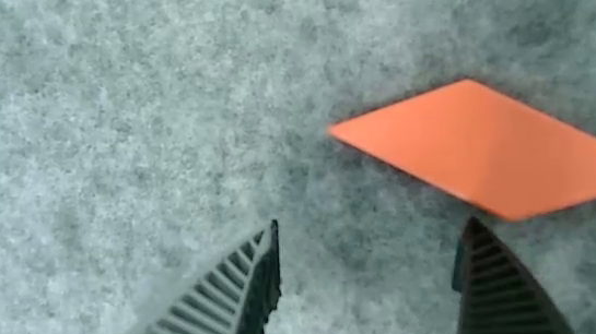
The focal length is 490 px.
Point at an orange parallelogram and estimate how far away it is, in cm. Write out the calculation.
Position in the image: (495, 148)
Opposite edges: (473, 203), (520, 102)
Size in pixels = √((520 − 473)² + (203 − 102)²) = 111 px
Physical size ≈ 2.5 cm
Distance = focal length × physical size / size in pixels = 490 × 2.5 / 111 = 11.0 cm
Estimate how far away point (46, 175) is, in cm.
13.6
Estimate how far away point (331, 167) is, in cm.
12.6
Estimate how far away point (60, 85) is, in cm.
13.2
